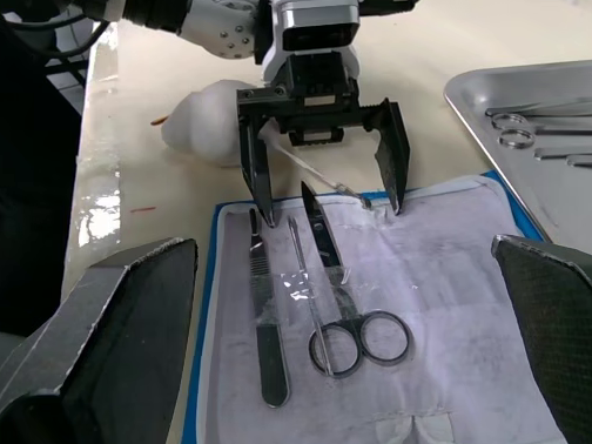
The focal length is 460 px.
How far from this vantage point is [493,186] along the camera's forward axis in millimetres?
279

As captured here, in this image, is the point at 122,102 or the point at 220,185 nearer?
the point at 220,185

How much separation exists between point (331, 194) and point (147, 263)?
0.725 ft

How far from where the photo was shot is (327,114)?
300mm

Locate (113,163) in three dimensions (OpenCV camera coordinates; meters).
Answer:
(-0.139, -0.044, 0.348)

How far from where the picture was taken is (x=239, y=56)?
348mm

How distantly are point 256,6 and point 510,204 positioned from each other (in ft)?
0.702

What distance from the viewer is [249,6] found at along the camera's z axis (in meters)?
0.319

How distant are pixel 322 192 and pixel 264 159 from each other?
4.3 cm

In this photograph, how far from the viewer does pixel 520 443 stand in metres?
0.165

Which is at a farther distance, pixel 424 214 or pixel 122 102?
pixel 122 102

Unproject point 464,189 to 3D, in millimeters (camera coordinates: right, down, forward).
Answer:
(102, -20, 279)

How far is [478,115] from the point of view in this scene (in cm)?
36.0

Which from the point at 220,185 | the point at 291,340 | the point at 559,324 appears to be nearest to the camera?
the point at 559,324

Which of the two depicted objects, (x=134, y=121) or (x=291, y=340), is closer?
(x=291, y=340)

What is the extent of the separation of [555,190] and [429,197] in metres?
0.085

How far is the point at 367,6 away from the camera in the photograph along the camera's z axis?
10.30 inches

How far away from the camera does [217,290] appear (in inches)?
9.18

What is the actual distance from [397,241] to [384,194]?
0.149ft

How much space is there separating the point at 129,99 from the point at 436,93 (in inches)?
11.09

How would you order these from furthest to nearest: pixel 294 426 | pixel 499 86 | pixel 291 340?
pixel 499 86
pixel 291 340
pixel 294 426

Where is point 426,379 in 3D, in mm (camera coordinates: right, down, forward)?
(54, 65, 188)

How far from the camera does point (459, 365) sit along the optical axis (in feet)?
0.627
